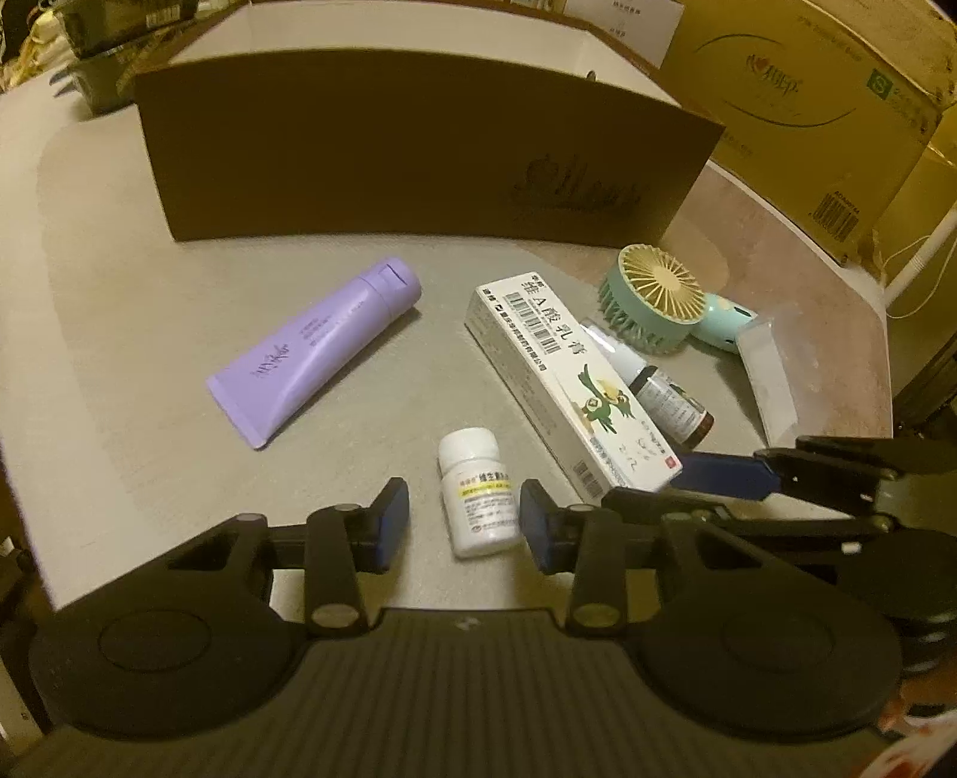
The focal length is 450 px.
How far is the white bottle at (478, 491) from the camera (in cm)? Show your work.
Actual span ≈ 2.8 cm
Endpoints: (441, 499), (513, 485)
Span in the image = √((513 − 441)² + (499 − 485)²) = 73 px
Distance = focal length × actual span / span in the image = 450 × 2.8 / 73 = 17.3 cm
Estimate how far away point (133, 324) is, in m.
0.198
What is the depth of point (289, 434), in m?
0.187
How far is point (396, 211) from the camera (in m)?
0.251
